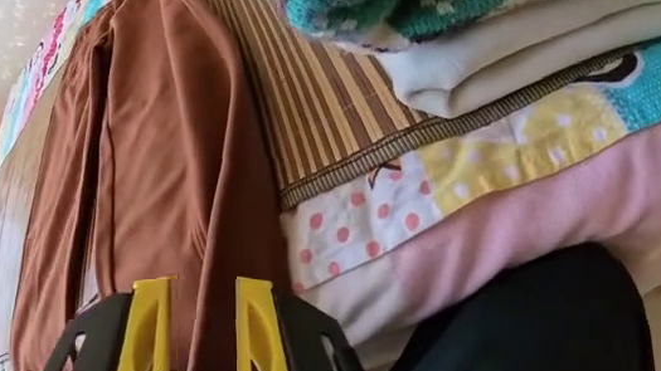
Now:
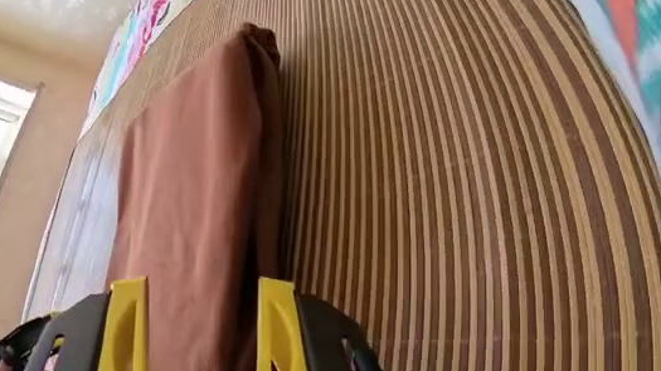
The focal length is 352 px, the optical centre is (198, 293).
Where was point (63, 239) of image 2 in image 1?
out of view
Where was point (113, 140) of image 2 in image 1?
[14, 192]
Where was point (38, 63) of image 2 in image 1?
out of view
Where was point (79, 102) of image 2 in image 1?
out of view
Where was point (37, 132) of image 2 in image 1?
out of view
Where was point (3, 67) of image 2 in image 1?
out of view
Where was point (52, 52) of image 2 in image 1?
out of view
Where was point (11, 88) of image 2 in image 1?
out of view
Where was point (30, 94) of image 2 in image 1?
out of view
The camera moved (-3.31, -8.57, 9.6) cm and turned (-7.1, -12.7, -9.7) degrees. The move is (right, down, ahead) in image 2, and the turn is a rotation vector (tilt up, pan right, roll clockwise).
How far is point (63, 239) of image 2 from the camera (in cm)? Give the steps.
In image 1: out of view, so can't triangulate
Depth ≈ 104.7 cm
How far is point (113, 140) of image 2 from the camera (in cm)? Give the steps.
In image 1: (14, 192)
Lens distortion: too large to triangulate
Depth ≈ 84.3 cm
